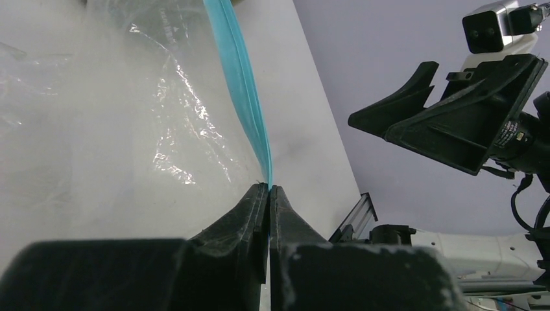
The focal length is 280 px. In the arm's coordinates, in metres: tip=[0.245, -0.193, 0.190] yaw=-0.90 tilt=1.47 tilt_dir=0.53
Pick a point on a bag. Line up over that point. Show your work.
Bag: pixel (130, 129)
Going straight down, the gripper lands at: (106, 237)
Gap right in the image ~ -0.011 m (as if seen from straight overhead; perspective puts the point's pixel right of the landing spot)
Gap up in the image ~ 0.111 m
Image right, in the arm's axes = (cos(yaw), sin(yaw)) = (cos(-0.90), sin(-0.90)) = (0.622, -0.783)
Image up, in the arm's axes = (-sin(yaw), cos(yaw)) = (0.783, 0.622)
Move = gap right * image right + gap up * image up = -0.011 * (0.622, -0.783) + 0.111 * (0.783, 0.622) = (0.080, 0.078) m
New position = tip + move = (0.245, -0.193) + (0.080, 0.078) = (0.325, -0.115) m
Length of the move = sqrt(0.080**2 + 0.078**2) = 0.112 m
Lined up already (within 0.02 m)? 0.112 >= 0.02, so no
